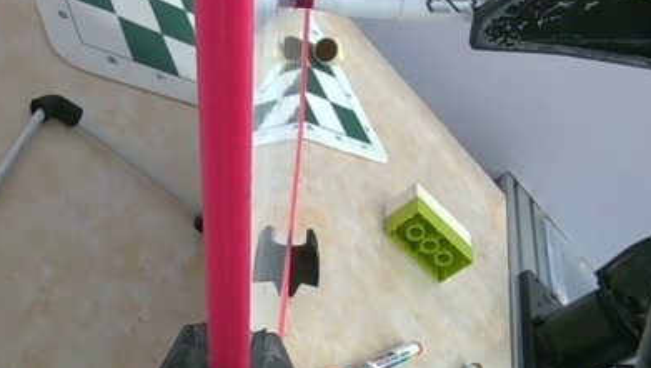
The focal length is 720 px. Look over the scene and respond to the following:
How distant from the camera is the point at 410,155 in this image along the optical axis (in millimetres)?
681

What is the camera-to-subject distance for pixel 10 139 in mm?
299

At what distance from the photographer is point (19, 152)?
0.296 meters

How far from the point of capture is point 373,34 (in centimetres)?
85.7

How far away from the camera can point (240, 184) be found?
92mm

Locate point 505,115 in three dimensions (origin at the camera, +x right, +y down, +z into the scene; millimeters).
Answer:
(205, -77, 883)

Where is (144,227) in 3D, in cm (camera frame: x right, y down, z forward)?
(-8.6, 2.0, 33.2)

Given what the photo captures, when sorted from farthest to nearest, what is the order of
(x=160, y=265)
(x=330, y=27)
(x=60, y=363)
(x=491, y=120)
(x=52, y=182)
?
(x=491, y=120) > (x=330, y=27) > (x=160, y=265) > (x=52, y=182) > (x=60, y=363)

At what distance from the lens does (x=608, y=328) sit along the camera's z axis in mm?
590

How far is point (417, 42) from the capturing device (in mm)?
856

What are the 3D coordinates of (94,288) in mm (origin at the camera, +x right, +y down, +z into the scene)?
(-95, 43, 284)

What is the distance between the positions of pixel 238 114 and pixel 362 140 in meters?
0.526

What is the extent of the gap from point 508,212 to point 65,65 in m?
0.567

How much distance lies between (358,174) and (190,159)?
0.197 meters

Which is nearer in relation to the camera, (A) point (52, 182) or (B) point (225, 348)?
(B) point (225, 348)

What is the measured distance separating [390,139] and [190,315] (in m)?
0.380

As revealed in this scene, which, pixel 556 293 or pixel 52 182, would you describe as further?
pixel 556 293

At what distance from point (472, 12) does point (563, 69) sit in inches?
24.99

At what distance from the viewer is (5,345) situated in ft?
0.775

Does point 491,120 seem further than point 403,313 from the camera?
Yes

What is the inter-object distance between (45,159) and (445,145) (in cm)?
53.8

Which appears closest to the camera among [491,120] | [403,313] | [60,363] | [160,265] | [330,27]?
[60,363]

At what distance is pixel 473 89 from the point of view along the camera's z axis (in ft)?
2.867
